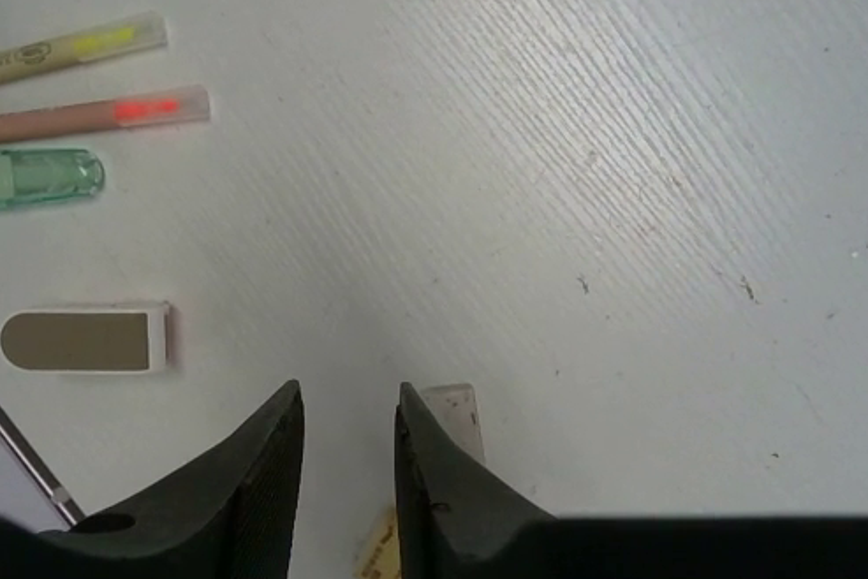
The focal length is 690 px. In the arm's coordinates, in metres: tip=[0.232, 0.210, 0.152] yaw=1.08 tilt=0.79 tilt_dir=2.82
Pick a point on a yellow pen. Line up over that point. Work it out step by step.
Yellow pen: at (139, 32)
Spot straight below the gripper: (419, 321)
Offset right in the image ≈ -0.117 m
Offset up in the image ≈ 0.119 m
Image right, in the arm's axes = (cos(yaw), sin(yaw)) = (cos(1.08), sin(1.08)) = (0.471, 0.882)
Image up, in the arm's axes = (-sin(yaw), cos(yaw)) = (-0.882, 0.471)
Move = offset right × image right + offset up × image up = -0.117 × (0.471, 0.882) + 0.119 × (-0.882, 0.471) = (-0.160, -0.047) m
Target = tip + move = (0.232, 0.210) + (-0.160, -0.047) = (0.072, 0.163) m
Distance to move = √((-0.160)² + (-0.047)²) = 0.167 m
Lined up already (within 0.02 m)? 0.167 ≥ 0.02, so no
